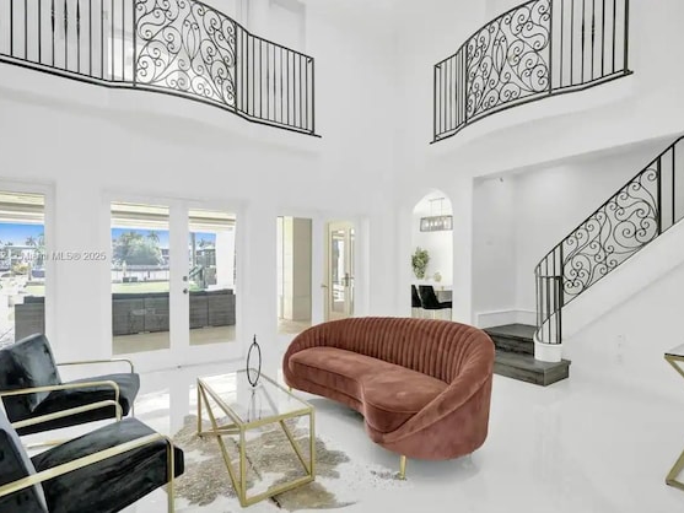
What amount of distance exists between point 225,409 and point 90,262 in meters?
3.03

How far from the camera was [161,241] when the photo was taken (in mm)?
5299

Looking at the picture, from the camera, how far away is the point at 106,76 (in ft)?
16.0

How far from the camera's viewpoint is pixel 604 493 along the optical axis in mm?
2451

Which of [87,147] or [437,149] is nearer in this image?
[87,147]

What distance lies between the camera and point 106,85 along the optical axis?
14.6ft

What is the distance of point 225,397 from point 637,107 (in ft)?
16.3

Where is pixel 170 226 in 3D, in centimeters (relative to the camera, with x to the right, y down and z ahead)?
(-223, -39, 533)

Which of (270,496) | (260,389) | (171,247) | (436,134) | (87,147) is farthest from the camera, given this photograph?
(436,134)

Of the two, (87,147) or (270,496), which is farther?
(87,147)

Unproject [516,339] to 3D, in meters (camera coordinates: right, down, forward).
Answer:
(2.40, 1.14, 5.58)

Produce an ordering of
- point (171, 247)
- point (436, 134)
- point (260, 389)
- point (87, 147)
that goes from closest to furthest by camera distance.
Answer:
1. point (260, 389)
2. point (87, 147)
3. point (171, 247)
4. point (436, 134)

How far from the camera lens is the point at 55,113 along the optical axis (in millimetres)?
4350

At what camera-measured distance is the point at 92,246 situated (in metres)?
4.63

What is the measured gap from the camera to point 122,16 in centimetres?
478

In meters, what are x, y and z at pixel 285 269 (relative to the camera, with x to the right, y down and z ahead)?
(-0.90, 0.21, 6.53)

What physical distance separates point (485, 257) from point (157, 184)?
4.74 metres

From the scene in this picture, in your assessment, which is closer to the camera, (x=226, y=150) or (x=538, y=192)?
(x=226, y=150)

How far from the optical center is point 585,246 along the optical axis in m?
5.50

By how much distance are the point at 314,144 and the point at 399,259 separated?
2.51 m

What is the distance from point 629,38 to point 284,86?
4.46 metres

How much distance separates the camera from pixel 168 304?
536 centimetres

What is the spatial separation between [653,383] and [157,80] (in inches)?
253
